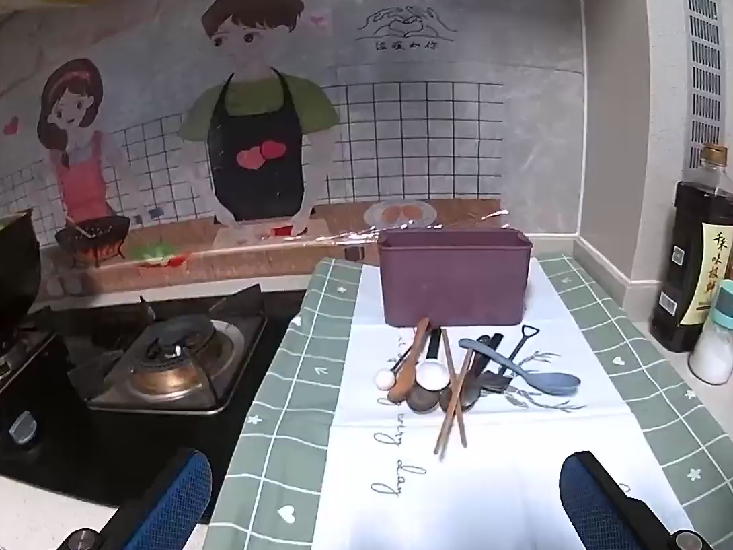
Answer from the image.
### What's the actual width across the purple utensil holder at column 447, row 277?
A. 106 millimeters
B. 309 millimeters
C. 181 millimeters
C

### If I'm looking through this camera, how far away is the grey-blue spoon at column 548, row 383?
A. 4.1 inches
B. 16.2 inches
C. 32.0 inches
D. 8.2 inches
B

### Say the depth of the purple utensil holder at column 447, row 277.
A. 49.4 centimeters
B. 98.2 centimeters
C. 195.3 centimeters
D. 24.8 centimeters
A

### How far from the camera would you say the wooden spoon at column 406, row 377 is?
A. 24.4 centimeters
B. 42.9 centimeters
B

